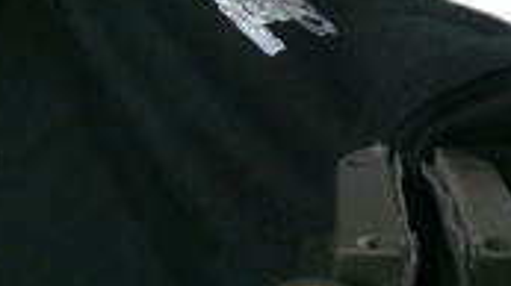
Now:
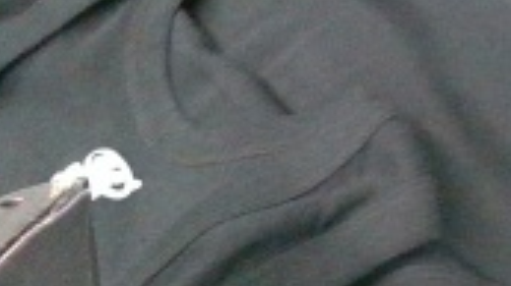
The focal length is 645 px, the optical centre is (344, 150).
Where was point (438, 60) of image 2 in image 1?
hidden
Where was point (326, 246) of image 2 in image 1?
out of view
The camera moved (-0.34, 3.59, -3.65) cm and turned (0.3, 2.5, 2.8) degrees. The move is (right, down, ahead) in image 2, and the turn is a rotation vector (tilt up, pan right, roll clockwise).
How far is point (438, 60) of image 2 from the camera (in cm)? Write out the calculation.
Same point in image 1: hidden, so can't triangulate
Depth by eye: about 21.0 cm
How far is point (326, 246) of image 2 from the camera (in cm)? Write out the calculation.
Same point in image 1: out of view, so can't triangulate
Depth by eye: about 16.2 cm
